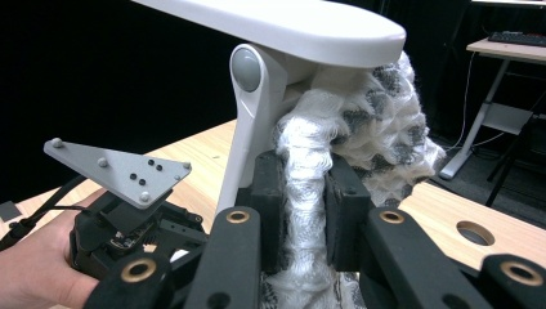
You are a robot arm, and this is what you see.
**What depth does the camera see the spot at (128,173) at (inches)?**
approx. 7.4 inches

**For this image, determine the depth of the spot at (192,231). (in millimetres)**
approx. 257 millimetres

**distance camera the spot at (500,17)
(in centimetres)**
approx. 151.2 centimetres

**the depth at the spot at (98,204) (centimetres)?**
approx. 19.3 centimetres

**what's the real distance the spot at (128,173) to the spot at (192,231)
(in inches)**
approx. 3.7 inches

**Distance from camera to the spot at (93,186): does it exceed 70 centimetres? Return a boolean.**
false

